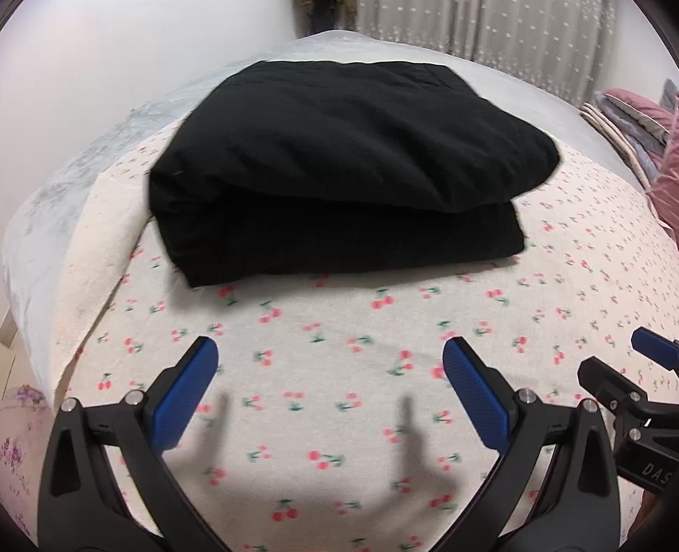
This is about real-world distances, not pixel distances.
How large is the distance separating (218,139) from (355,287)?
0.423 feet

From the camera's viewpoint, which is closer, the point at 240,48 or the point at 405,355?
the point at 405,355

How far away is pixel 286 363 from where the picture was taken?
0.152m

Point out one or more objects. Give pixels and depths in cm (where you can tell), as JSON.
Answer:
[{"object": "black garment", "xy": [340, 172], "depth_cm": 13.3}, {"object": "cherry-print sheet", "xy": [331, 382], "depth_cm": 14.7}, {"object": "white wall", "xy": [99, 54]}]

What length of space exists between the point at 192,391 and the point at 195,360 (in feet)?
0.040

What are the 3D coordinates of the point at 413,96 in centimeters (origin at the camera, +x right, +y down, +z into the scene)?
(5.6, -13.1, 16.1)

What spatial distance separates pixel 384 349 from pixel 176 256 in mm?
145

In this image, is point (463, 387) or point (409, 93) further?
point (409, 93)

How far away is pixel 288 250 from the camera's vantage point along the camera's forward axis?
167 mm

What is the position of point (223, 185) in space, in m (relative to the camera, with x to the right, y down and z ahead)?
(-0.064, -0.050, 0.134)

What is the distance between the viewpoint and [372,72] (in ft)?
0.688

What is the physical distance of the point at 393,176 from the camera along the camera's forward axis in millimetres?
134

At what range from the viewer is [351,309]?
0.574 ft

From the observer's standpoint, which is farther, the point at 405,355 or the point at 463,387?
the point at 405,355

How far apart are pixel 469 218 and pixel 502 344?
92 mm

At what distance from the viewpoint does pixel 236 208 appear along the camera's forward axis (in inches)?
5.94

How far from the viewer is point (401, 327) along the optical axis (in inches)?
6.61

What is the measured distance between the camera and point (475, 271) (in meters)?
0.195
